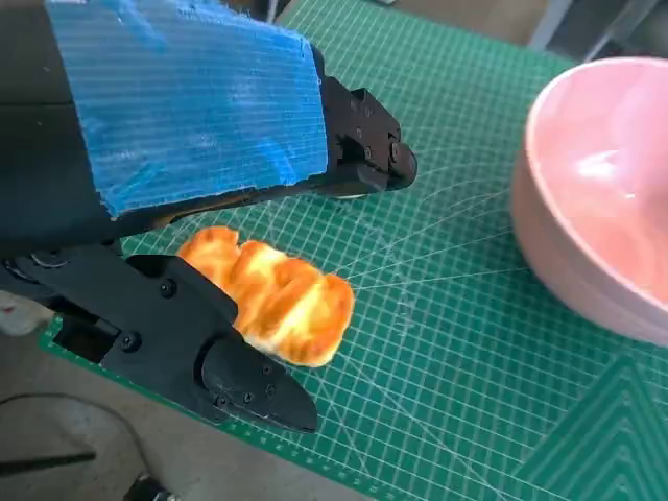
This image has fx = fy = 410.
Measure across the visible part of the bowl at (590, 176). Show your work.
Actual span ≈ 16.0 cm
Edges: (589, 63), (589, 318)
Span in pixels = 318 - 63 = 255 px
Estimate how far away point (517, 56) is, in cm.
41.5
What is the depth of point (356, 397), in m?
0.250
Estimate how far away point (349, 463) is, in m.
0.232
